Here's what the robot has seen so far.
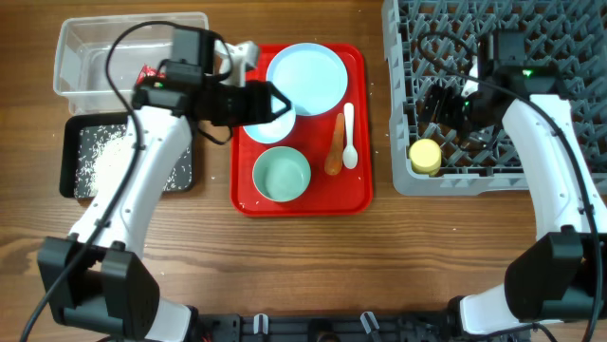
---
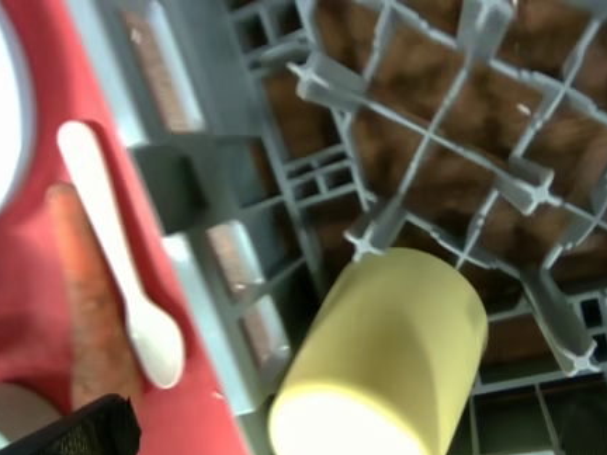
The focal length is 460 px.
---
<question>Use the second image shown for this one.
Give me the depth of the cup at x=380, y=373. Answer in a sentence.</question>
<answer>The camera sees the cup at x=380, y=373 at a depth of 139mm.</answer>
